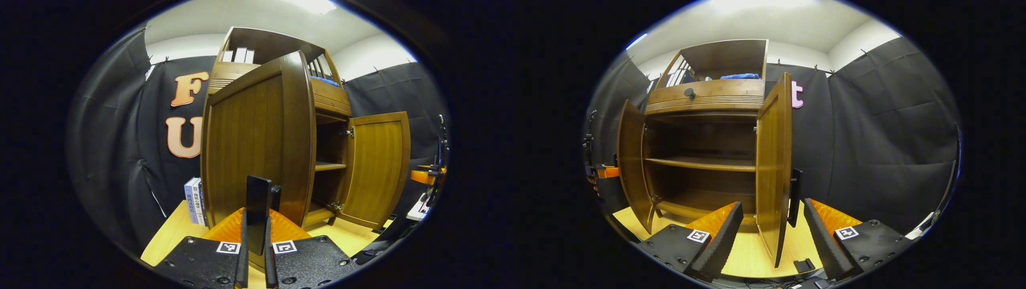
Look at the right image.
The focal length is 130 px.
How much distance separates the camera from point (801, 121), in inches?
It's 40.4 in away.
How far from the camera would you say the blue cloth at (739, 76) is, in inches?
18.6 in from the camera.
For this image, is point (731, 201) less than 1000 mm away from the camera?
Yes.
